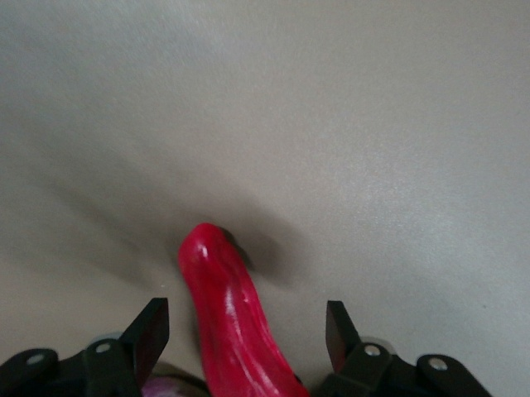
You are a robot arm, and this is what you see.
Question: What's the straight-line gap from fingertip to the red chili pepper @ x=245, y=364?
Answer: around 0.019 meters

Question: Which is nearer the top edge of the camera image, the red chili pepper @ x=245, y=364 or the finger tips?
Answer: the finger tips

